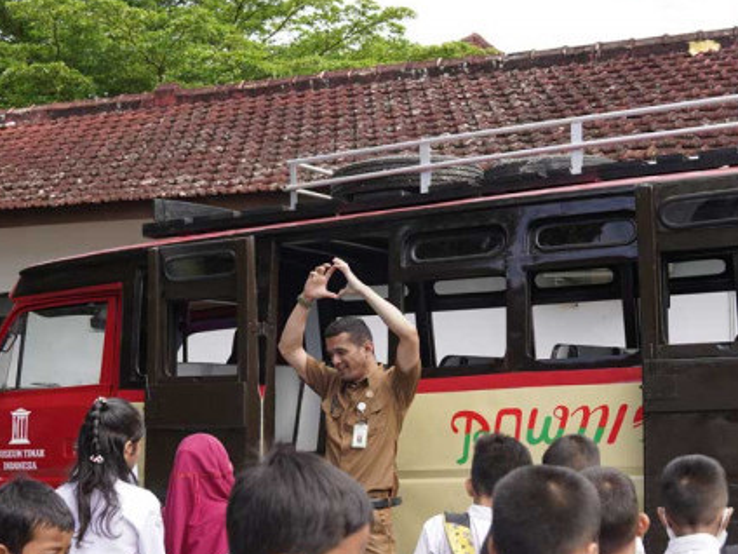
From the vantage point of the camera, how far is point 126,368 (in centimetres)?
742

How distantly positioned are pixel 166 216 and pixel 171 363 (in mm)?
1051

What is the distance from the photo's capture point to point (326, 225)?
674cm

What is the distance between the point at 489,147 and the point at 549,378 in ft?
25.2

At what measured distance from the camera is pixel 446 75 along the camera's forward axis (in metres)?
16.5

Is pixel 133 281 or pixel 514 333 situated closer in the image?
pixel 514 333

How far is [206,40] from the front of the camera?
22043 millimetres

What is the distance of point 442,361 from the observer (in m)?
6.90

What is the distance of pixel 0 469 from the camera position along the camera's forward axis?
305 inches

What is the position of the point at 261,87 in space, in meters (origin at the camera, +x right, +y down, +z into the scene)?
(-1.48, -2.62, 17.41)

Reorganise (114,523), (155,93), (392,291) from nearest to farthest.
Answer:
(114,523) → (392,291) → (155,93)

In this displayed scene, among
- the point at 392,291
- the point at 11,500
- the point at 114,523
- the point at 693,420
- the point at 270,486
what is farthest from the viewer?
the point at 392,291

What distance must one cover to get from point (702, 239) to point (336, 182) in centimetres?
255

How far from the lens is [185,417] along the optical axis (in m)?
6.97

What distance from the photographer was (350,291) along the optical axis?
745cm

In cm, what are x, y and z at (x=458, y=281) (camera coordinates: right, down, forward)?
(52, 3, 717)

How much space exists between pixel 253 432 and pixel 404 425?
2.82 feet

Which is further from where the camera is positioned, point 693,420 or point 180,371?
point 180,371

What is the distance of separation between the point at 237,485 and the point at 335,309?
5.59 meters

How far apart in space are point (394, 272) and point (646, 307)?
55.2 inches

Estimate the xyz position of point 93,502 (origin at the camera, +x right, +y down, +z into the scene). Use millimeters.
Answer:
(-980, 802, 4442)

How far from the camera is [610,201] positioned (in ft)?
19.7
